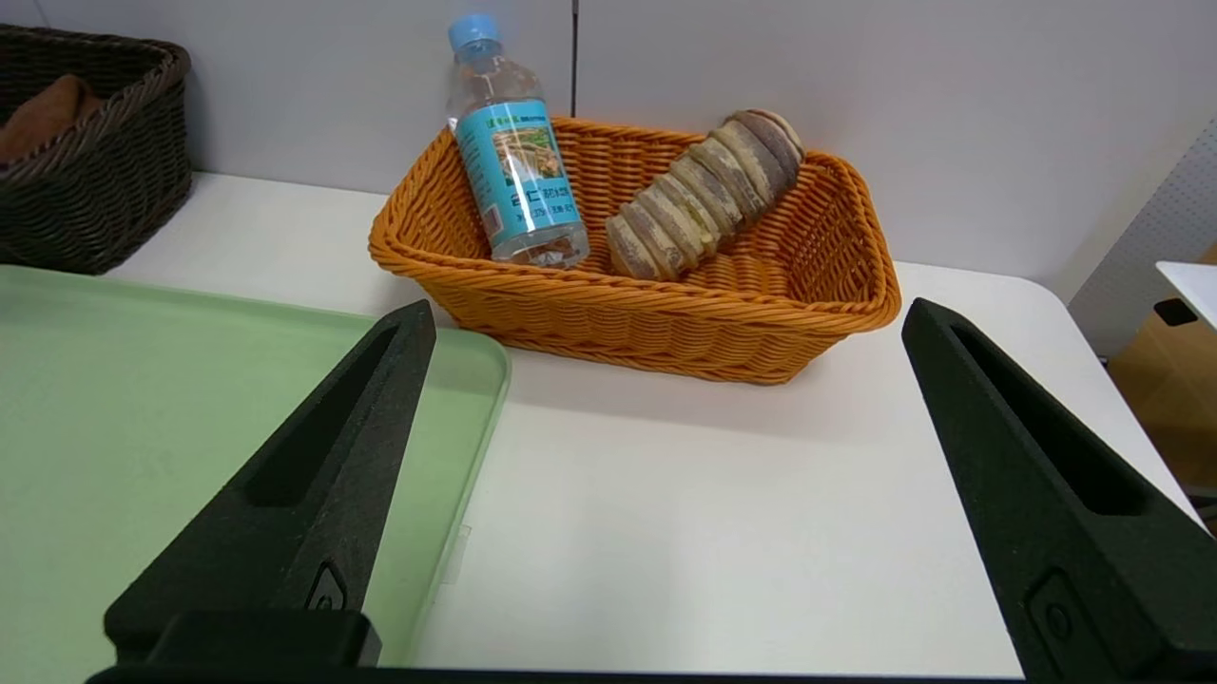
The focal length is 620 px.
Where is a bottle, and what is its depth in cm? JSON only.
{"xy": [500, 126], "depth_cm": 38.5}
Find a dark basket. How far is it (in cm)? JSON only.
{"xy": [95, 188], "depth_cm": 39.3}
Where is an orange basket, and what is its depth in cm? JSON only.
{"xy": [657, 319], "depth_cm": 34.2}
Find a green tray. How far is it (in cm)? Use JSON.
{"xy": [154, 376], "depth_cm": 36.5}
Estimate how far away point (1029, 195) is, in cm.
46.1
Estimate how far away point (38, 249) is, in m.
0.394
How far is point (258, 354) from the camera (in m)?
0.385
